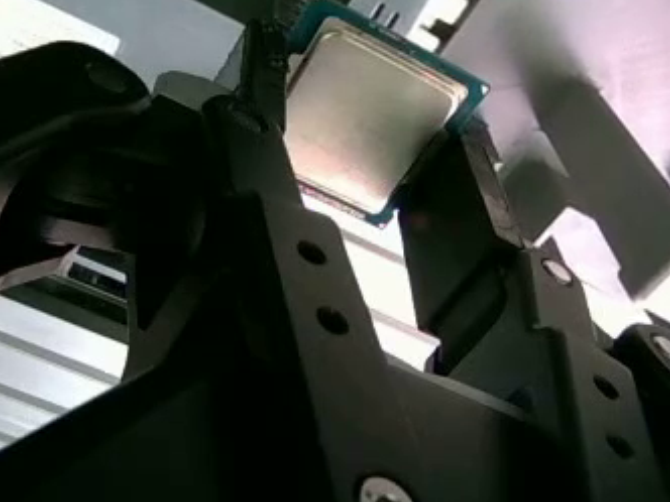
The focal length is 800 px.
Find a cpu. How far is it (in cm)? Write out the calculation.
Pixel: (364, 117)
Edges: (316, 193), (400, 41)
Apparent size = √((400 - 316)² + (193 - 41)²) = 174 px
Real size ≈ 3.4 cm
Distance = focal length × real size / apparent size = 800 × 3.4 / 174 = 15.6 cm
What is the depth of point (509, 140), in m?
0.39
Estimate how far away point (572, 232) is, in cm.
38.2
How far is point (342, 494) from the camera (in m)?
0.06
